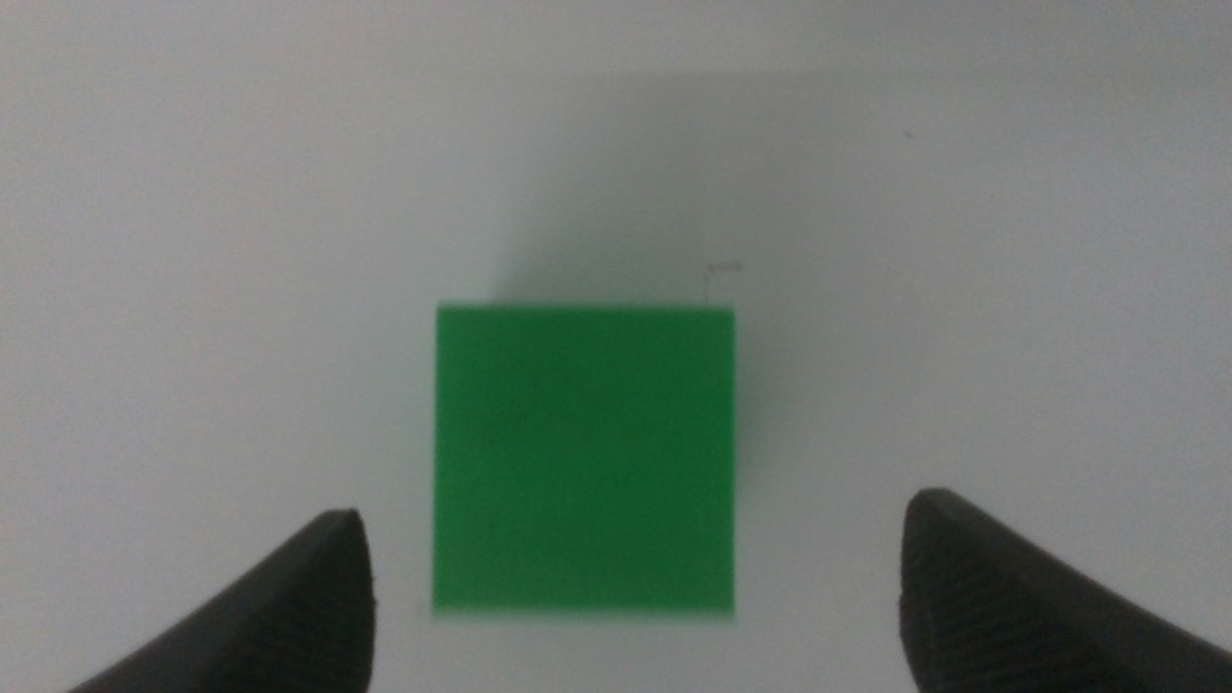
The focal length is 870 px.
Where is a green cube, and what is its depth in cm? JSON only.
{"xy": [584, 509], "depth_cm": 14.3}
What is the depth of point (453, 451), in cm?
14.3
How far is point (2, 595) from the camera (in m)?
0.19
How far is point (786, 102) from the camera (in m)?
0.19
